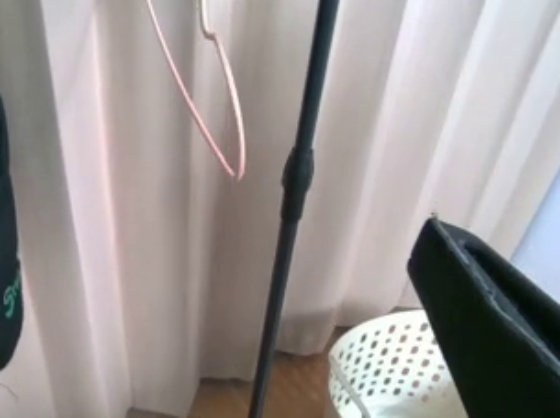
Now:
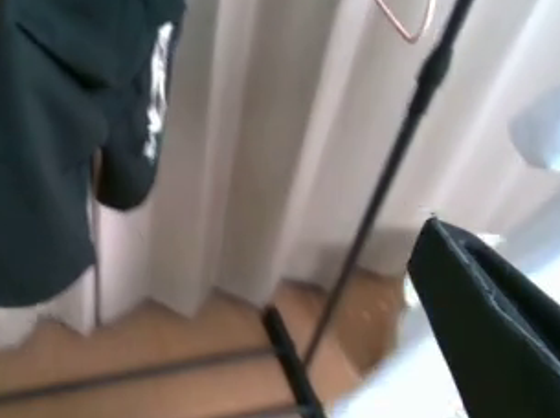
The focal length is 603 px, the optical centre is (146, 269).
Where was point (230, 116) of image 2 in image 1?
[101, 236]
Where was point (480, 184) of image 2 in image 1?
[382, 252]
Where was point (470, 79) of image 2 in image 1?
[345, 156]
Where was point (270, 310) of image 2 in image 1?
out of view
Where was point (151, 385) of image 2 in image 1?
out of view
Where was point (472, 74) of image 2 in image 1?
[346, 150]
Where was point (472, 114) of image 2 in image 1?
[356, 189]
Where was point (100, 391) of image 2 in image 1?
out of view
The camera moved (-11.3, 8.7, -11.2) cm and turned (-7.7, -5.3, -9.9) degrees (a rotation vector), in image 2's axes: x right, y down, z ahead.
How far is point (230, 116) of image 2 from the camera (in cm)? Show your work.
Same point in image 1: (101, 236)
Lens distortion: small
Without the rotation = (101, 236) rotated by (7.7, 5.3, 9.9) degrees = (170, 152)
Disparity in x = 170 - 230 = -60 px
Pixels from centre = 170 - 146 = 24 px
Depth = (focal length * move right - pixels from centre * move ahead) / disparity = (603 * (-11.3) - 24 * (-11.2)) / (-60) = (-6813.9 - (-268.8)) / (-60) = -6545.1 / (-60) = 109.1 cm
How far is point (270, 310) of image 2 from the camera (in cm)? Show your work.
Same point in image 1: out of view, so can't triangulate
Depth ~ 147.5 cm
